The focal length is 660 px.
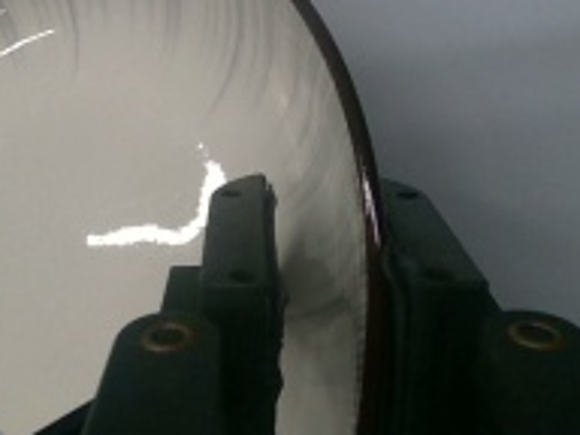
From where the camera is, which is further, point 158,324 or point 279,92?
point 279,92

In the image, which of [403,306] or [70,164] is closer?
[403,306]

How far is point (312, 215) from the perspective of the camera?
0.099 metres

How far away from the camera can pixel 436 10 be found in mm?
133

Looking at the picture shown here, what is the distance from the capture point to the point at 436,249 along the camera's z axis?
7.9 cm

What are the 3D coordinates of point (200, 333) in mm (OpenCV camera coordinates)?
(-9, 12, 69)

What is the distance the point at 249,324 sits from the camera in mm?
74

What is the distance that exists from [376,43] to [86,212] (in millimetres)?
75

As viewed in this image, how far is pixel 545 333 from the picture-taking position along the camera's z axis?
0.072 metres

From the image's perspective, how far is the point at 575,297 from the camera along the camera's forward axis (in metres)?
0.106

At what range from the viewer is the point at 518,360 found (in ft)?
0.220

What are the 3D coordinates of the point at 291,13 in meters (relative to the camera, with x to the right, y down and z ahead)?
(0.000, -0.030, 0.094)

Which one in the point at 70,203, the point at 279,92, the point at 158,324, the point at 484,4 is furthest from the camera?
the point at 70,203

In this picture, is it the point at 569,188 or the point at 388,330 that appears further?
the point at 569,188

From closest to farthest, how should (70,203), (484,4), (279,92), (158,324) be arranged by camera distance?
(158,324) → (279,92) → (484,4) → (70,203)

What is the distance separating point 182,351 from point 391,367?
2.5cm

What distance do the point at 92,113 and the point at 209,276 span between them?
9.4cm

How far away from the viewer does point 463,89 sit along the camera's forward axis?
12.5cm

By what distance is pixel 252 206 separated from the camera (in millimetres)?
90

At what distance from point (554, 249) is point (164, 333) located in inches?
2.74

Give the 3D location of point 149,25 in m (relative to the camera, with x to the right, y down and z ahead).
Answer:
(-0.030, -0.040, 0.135)

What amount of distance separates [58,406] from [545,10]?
0.390 ft

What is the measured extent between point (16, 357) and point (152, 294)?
0.150 ft
